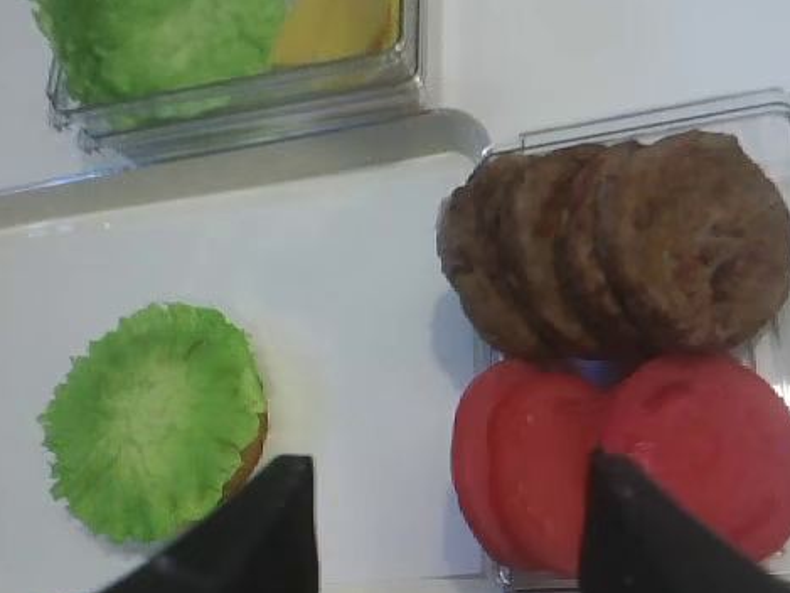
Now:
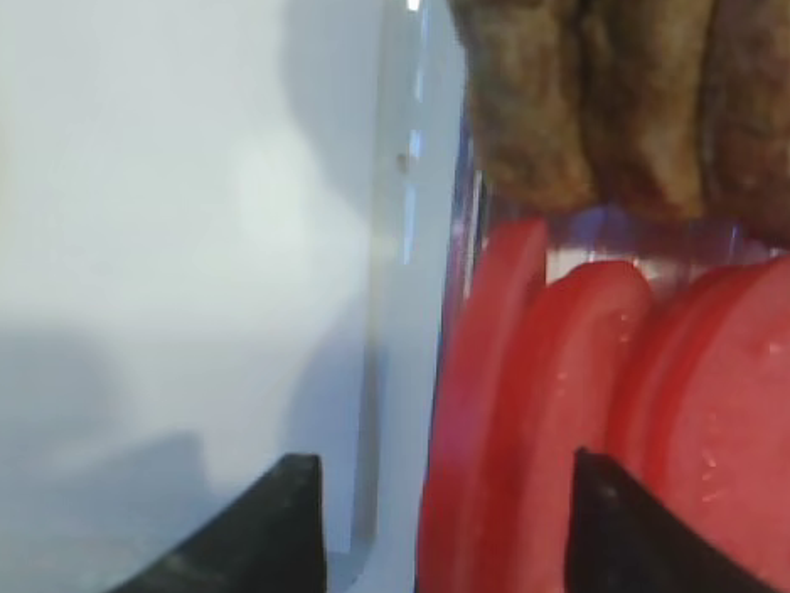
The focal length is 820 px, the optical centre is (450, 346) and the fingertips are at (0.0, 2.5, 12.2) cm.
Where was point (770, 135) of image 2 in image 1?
[588, 296]
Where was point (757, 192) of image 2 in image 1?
[605, 324]
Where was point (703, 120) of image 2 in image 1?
[567, 299]
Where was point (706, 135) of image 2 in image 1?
[571, 305]
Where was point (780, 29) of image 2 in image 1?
[574, 257]
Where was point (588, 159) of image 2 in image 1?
[530, 328]
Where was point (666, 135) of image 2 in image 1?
[552, 309]
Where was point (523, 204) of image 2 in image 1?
[504, 351]
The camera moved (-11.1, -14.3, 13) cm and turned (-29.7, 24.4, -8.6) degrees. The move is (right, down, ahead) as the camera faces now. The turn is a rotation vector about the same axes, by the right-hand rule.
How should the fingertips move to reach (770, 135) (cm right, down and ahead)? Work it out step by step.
Same point in image 1: (588, 296)
Lens distortion: small
With the camera's turn undone = (588, 296) rotated by (29.7, -24.4, 8.6) degrees = (263, -204)
Parallax in x = 263 - 770 = -507 px
Pixels from centre = 263 - 450 = -187 px
Depth = (focal length * move right - pixels from centre * move ahead) / parallax = (820 * (-11.1) - (-187) * 13) / (-507) = (-9102 - (-2431)) / (-507) = -6671 / (-507) = 13.2 cm
Right of the camera = (x - centre x) * depth / focal length = (770 - 450) * 13.2 / 820 = 5.2 cm
Down from the camera = (y - centre y) * depth / focal length = (135 - 346) * 13.2 / 820 = -3.4 cm
Offset = (right, down, depth) - fingertips = (5.2, -3.4, 13.2) - (0.0, 2.5, 12.2) = (5.2, -5.9, 1.0) cm
Would the fingertips close on that exact spot? no
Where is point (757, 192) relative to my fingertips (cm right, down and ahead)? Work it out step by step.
Same point in image 1: (605, 324)
Lens distortion: small
With the camera's turn undone = (605, 324) rotated by (29.7, -24.4, 8.6) degrees = (278, -160)
Parallax in x = 278 - 757 = -479 px
Pixels from centre = 278 - 450 = -172 px
Depth = (focal length * move right - pixels from centre * move ahead) / parallax = (820 * (-11.1) - (-172) * 13) / (-479) = (-9102 - (-2236)) / (-479) = -6866 / (-479) = 14.3 cm
Right of the camera = (x - centre x) * depth / focal length = (757 - 450) * 14.3 / 820 = 5.4 cm
Down from the camera = (y - centre y) * depth / focal length = (192 - 346) * 14.3 / 820 = -2.7 cm
Offset = (right, down, depth) - fingertips = (5.4, -2.7, 14.3) - (0.0, 2.5, 12.2) = (5.4, -5.2, 2.1) cm
Would the fingertips close on that exact spot? no
